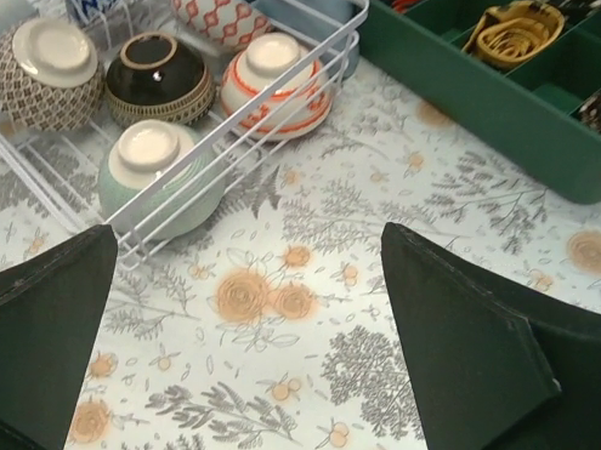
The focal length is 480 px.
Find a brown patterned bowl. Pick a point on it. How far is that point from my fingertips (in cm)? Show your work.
Where the fingertips would meet: pixel (247, 235), depth ≈ 14.9 cm
Brown patterned bowl: pixel (41, 72), depth ≈ 41.6 cm
Forward = object depth - fingertip depth = 41.6 - 14.9 = 26.7 cm
Right of the fingertips ≈ -18.3 cm
Down from the fingertips ≈ -10.9 cm
Total distance = √(forward² + right² + down²) = √(26.7² + (-18.3)² + (-10.9)²) = 34.2 cm
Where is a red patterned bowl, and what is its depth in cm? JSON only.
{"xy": [209, 10], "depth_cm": 44.2}
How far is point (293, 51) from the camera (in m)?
0.430
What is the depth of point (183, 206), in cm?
37.4
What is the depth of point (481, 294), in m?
0.088
